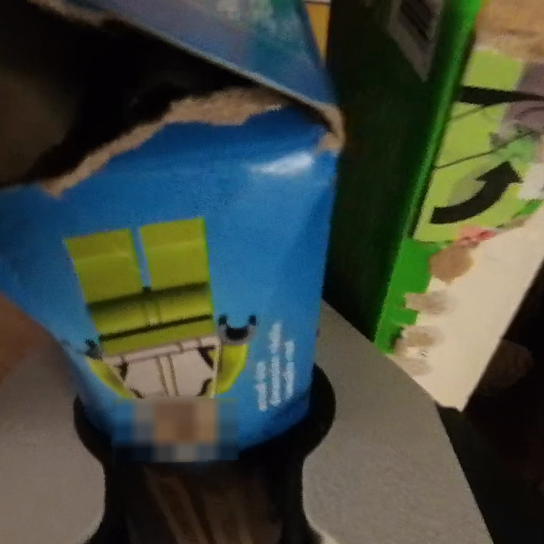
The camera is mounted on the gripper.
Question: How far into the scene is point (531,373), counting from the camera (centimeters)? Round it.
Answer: I'd estimate 18 centimeters.

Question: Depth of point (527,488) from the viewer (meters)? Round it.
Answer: Close to 0.08 meters.

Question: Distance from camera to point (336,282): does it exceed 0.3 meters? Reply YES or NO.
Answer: NO.

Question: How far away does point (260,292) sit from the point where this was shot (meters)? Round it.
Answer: It's about 0.07 meters away.

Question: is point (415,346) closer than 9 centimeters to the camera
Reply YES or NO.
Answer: NO.

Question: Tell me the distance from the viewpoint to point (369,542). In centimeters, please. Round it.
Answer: 7 centimeters from the camera.

